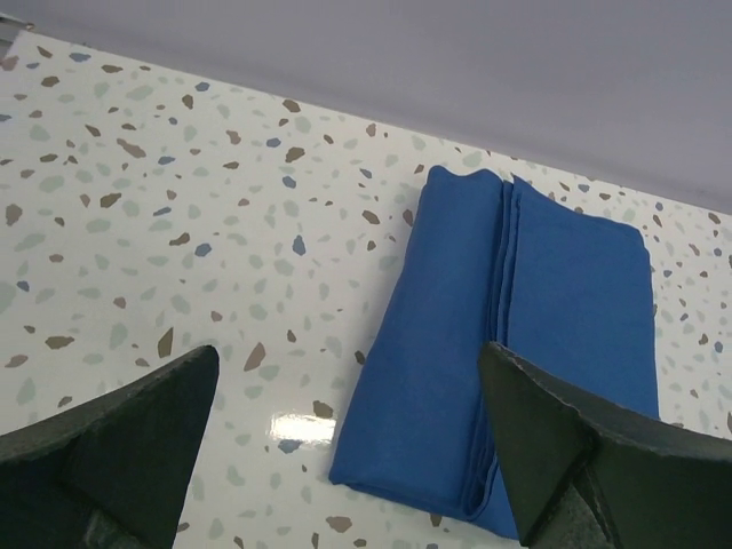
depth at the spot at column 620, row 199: 59.0 centimetres
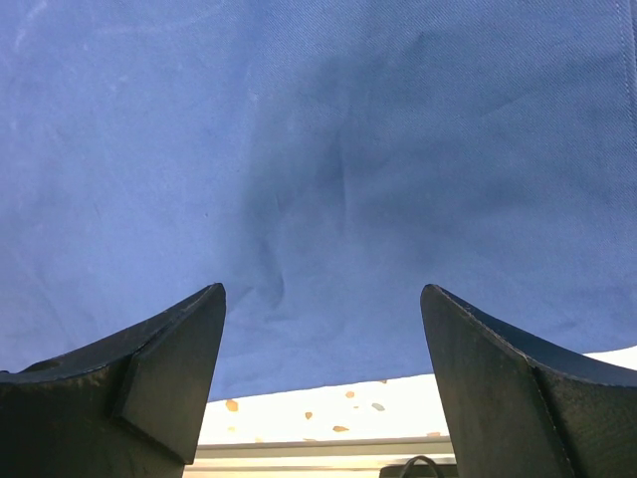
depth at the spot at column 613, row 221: 15.9 centimetres
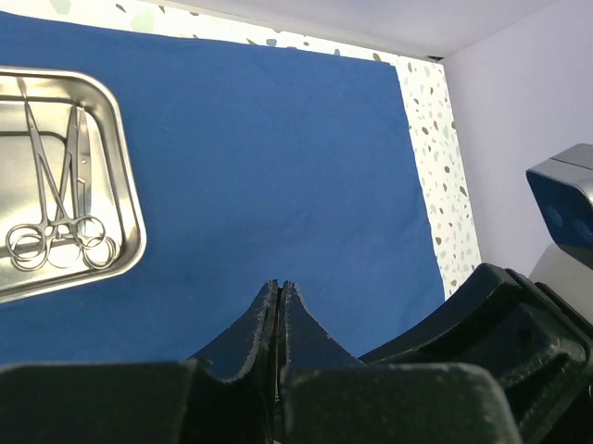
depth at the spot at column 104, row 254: 30.7 centimetres
